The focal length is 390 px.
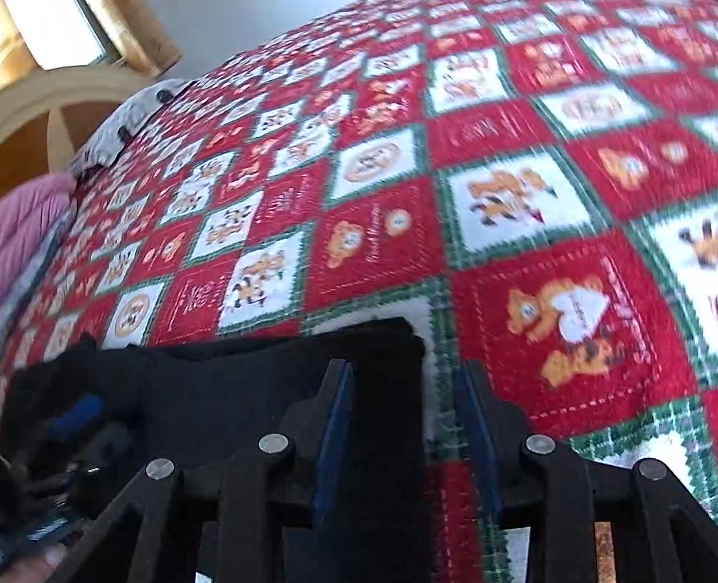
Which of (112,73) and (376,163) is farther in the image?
(112,73)

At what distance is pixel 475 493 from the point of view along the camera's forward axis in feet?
0.442

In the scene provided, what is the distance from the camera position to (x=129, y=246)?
463 mm

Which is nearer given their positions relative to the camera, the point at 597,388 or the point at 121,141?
the point at 597,388

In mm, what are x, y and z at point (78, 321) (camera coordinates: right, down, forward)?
(-378, 45, 414)

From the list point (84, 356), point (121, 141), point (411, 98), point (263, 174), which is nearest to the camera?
point (84, 356)

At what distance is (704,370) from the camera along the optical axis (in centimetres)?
10.2

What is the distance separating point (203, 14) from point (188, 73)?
40.3cm

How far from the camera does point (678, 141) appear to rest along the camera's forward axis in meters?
0.175

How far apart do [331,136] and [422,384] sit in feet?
1.049

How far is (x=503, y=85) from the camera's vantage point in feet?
1.066

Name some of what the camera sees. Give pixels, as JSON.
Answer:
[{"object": "pants", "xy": [360, 498]}]

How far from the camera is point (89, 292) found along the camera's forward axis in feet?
1.468

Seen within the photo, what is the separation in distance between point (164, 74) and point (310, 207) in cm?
191.0

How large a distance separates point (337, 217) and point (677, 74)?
0.353m

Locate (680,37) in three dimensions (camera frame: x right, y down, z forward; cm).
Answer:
(37.7, -30.4, 26.1)

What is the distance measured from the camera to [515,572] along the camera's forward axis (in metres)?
0.107

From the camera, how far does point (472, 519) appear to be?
0.128m
